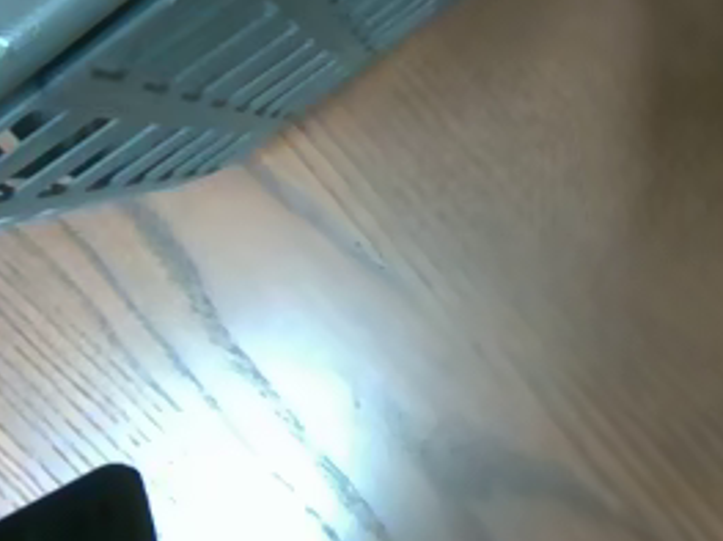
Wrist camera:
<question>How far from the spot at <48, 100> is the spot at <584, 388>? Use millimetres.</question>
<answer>247 millimetres</answer>
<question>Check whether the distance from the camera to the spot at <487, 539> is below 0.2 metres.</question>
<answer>Nope</answer>
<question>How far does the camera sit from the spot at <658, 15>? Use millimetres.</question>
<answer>337 millimetres</answer>
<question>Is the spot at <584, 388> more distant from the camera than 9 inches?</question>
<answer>Yep</answer>
